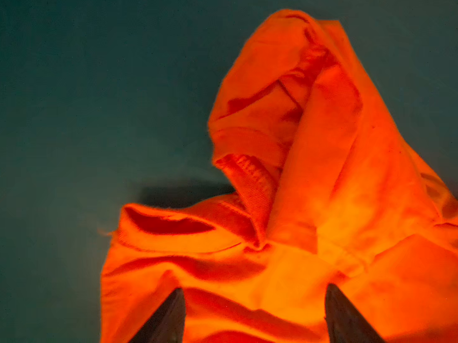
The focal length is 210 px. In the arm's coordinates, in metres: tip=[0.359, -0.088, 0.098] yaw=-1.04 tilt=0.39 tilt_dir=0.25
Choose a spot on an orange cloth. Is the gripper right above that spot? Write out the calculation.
Orange cloth: at (340, 211)
Where the gripper would land: (242, 224)
Offset right in the picture ~ 0.087 m
Offset up in the picture ~ 0.004 m
Picture right, in the arm's axes = (cos(yaw), sin(yaw)) = (cos(-1.04), sin(-1.04)) = (0.506, -0.862)
Picture up, in the arm's axes = (-sin(yaw), cos(yaw)) = (0.862, 0.506)
Move = offset right * picture right + offset up * picture up = 0.087 * (0.506, -0.862) + 0.004 * (0.862, 0.506) = (0.047, -0.073) m
Target = tip + move = (0.359, -0.088) + (0.047, -0.073) = (0.406, -0.161) m
Length of the move = sqrt(0.047**2 + (-0.073)**2) = 0.087 m
Lined up (within 0.02 m)? 0.087 >= 0.02, so no
